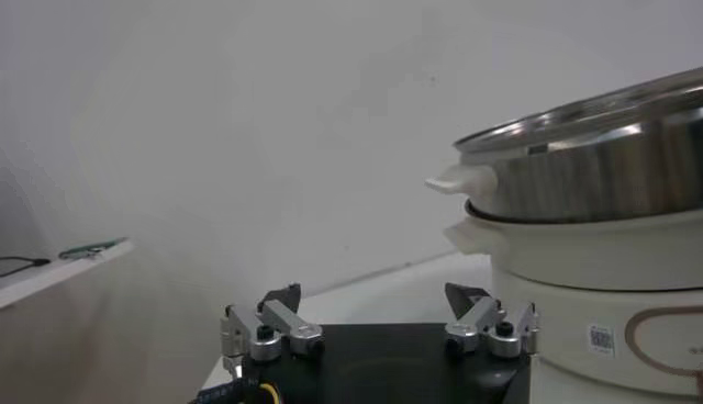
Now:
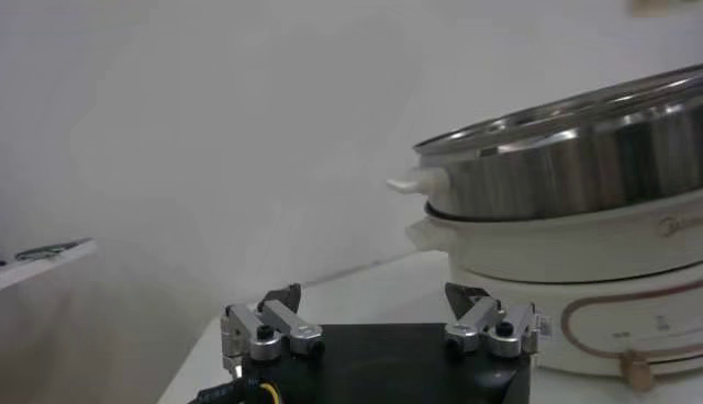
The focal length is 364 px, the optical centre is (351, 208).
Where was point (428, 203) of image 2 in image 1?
[470, 203]
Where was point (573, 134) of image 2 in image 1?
[637, 129]
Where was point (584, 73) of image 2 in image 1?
[631, 63]
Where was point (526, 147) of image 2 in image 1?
[581, 144]
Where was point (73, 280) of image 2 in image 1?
[111, 279]
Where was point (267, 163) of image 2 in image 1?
[297, 163]
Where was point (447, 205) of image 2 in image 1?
[494, 206]
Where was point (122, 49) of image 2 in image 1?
[157, 53]
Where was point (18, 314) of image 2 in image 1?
[62, 310]
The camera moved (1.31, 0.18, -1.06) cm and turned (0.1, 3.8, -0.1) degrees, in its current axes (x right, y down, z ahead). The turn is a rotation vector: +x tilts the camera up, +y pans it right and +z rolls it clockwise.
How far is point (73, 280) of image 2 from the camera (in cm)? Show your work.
In image 1: (111, 279)
Lens distortion: small
Without the rotation = (111, 279) rotated by (-0.1, -3.8, 0.1) degrees = (74, 283)
Disparity in y = 283 - 280 = 3 px, too small to triangulate
Depth by eye ≈ 67.5 cm
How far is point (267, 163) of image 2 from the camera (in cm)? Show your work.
In image 1: (297, 163)
Lens distortion: small
Without the rotation = (297, 163) rotated by (-0.1, -3.8, 0.1) degrees = (272, 163)
Disparity in x = 272 - 267 = 5 px, too small to triangulate
Depth by eye ≈ 67.3 cm
